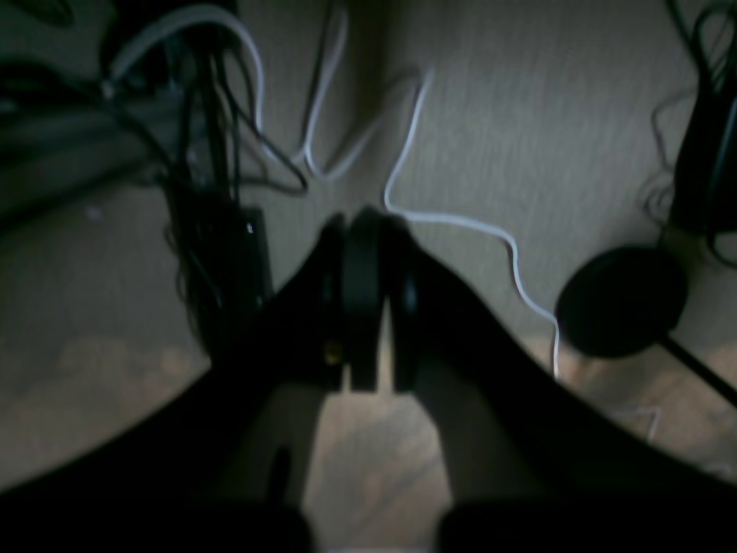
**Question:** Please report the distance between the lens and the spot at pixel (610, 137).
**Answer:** about 59.0 centimeters

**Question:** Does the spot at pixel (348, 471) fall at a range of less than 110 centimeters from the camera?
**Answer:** yep

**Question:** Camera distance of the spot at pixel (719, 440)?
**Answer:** about 91.9 centimeters

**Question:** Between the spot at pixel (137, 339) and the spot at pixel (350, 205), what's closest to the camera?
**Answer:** the spot at pixel (350, 205)

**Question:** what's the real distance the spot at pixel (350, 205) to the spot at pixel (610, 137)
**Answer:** about 38.5 centimeters

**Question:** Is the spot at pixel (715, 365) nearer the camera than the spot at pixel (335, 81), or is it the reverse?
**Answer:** the spot at pixel (335, 81)

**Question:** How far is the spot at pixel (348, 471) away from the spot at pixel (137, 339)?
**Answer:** about 46.4 centimeters

